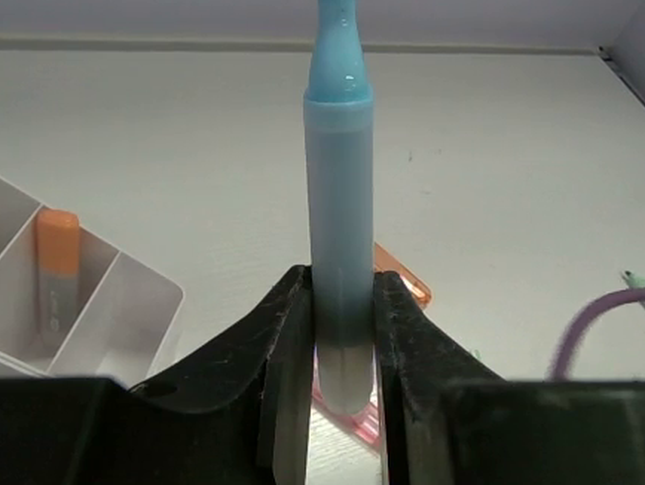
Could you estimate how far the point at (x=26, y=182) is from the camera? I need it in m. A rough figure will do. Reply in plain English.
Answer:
Looking through the camera, the point at (x=26, y=182) is about 0.51 m away.
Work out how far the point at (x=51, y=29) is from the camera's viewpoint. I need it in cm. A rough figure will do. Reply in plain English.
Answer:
The camera is separated from the point at (x=51, y=29) by 67 cm.
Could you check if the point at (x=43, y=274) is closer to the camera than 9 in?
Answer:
No.
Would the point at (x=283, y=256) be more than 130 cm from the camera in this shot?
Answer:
No.
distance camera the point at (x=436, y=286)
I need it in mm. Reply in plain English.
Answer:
From the lens, the point at (x=436, y=286) is about 547 mm away.
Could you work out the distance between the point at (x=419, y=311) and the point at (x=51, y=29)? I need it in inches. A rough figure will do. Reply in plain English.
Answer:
As the crow flies, the point at (x=419, y=311) to the point at (x=51, y=29) is 27 in.
